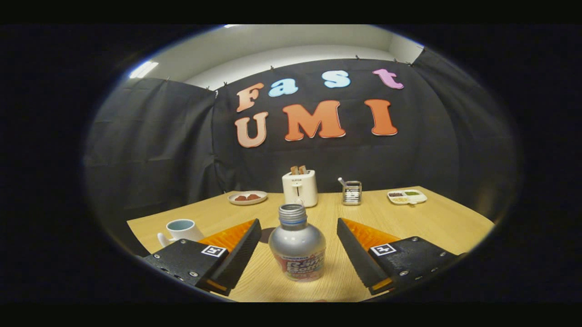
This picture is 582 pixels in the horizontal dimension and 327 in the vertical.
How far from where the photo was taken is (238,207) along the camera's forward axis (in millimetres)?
611

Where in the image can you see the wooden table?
(436, 222)

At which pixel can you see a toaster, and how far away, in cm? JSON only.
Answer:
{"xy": [299, 187], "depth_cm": 55.7}

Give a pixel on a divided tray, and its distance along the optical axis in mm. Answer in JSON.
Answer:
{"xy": [407, 196], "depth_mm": 488}

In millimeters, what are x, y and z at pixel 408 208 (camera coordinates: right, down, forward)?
(404, 158, 398)

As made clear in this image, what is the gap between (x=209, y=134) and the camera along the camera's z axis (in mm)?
953

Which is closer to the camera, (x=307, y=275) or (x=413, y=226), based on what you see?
(x=307, y=275)

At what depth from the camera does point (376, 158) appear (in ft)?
2.422

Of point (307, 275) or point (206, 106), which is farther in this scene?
point (206, 106)

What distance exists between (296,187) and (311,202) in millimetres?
88

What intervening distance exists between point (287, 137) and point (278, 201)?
1.417ft

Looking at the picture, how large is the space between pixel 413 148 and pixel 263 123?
3.085ft

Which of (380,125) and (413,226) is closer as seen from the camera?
(413,226)

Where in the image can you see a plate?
(247, 197)

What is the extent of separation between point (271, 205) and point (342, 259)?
444 millimetres

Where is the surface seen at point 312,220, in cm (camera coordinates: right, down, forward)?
(5.5, 18.9, 44.8)

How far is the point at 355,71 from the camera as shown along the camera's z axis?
67.1 cm

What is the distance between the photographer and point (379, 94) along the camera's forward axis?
0.662 meters

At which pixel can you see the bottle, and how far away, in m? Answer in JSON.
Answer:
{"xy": [297, 247], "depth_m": 0.150}

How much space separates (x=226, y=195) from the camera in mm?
839

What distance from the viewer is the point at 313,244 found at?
0.508ft

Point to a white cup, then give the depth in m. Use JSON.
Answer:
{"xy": [180, 230], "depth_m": 0.211}

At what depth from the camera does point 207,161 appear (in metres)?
0.921
